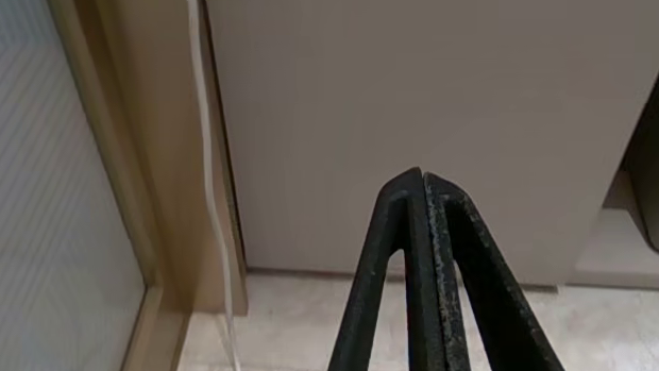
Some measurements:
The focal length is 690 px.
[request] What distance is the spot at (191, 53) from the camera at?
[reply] 57.7 cm.
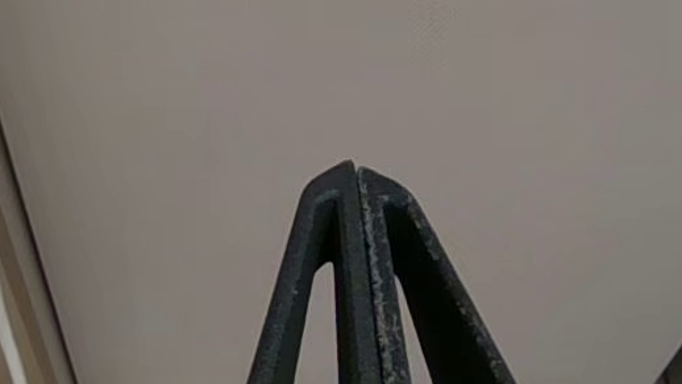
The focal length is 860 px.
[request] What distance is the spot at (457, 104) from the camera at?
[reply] 42.2 cm.
